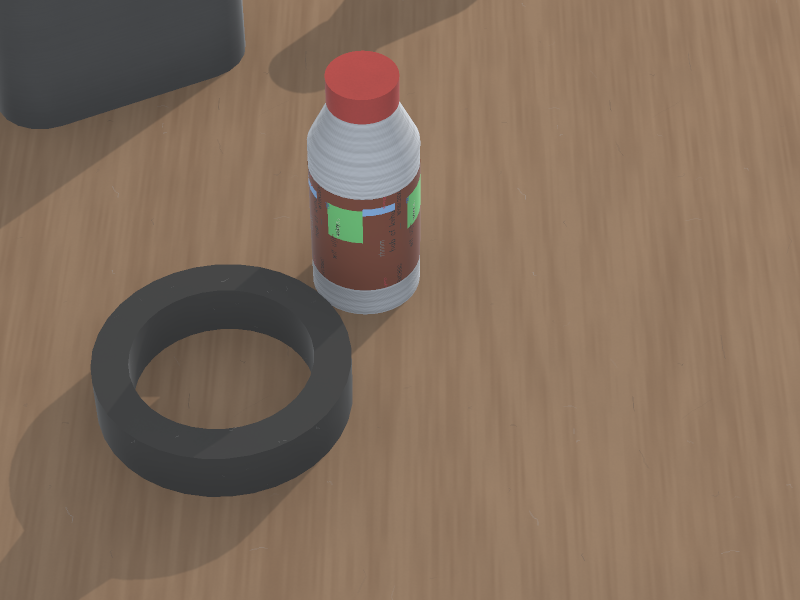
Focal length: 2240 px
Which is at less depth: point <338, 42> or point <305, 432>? point <305, 432>
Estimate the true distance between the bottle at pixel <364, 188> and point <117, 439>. approx. 14.2 cm
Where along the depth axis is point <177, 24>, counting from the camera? approx. 103.8 cm
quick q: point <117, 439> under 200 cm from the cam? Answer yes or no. yes
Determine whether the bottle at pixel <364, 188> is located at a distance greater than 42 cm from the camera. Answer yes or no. yes
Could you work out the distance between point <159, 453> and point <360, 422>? approx. 8.8 cm
